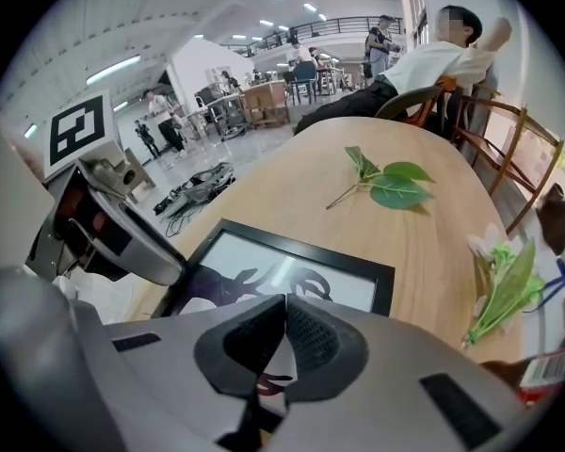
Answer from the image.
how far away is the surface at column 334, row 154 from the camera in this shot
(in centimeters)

27.1

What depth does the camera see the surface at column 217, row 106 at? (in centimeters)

263.6

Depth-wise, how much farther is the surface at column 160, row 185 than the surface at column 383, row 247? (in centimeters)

180.2

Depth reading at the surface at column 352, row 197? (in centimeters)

18.2

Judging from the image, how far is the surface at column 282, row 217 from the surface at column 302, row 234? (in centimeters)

3.9

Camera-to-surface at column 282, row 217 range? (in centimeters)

18.6

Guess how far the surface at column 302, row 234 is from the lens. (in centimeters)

16.2

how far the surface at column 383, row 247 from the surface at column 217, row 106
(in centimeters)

412.3

